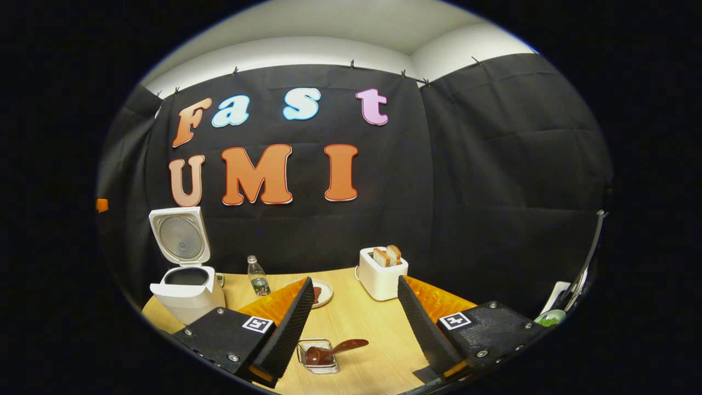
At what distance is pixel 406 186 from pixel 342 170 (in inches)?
14.44

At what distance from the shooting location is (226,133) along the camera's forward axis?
0.65 meters

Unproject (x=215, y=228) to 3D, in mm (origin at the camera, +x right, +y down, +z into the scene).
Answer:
(-682, 155, 672)

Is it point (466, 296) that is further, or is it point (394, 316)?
point (466, 296)

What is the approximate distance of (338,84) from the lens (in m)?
0.78

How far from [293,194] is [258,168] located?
0.22 meters

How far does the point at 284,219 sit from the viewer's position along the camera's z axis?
2.547 ft

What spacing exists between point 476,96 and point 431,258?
109.0 cm

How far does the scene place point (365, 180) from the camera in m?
0.87

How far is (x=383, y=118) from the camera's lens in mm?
864

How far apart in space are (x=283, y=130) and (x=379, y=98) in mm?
580

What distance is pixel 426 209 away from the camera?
97.8cm

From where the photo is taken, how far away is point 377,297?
0.50m

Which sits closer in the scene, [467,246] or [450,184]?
[467,246]

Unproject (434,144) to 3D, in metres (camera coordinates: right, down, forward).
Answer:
(0.494, -0.386, 0.927)

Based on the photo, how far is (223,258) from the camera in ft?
2.27

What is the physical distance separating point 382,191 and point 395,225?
0.726ft

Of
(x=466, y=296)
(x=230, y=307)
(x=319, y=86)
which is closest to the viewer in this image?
(x=230, y=307)

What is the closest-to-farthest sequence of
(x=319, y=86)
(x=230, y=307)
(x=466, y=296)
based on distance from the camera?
(x=230, y=307), (x=466, y=296), (x=319, y=86)

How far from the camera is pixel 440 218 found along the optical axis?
89.8 centimetres

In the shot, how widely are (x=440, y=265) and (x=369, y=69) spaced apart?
1.43 m

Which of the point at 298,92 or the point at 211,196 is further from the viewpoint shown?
the point at 298,92

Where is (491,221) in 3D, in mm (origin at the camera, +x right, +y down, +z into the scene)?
(619, 105, 601)
